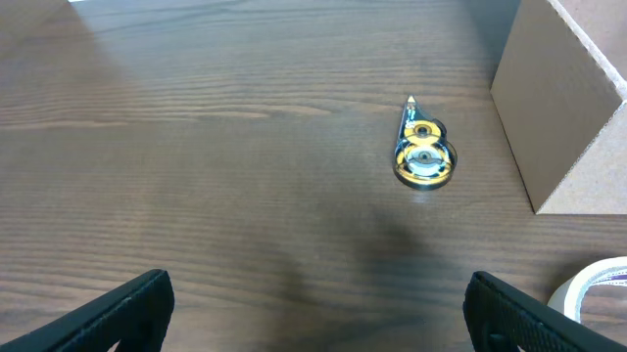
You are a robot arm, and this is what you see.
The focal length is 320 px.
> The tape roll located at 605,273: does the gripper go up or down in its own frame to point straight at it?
down
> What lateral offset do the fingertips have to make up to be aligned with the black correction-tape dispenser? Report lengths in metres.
right: 0.085
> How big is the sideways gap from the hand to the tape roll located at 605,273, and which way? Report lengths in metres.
right: 0.156
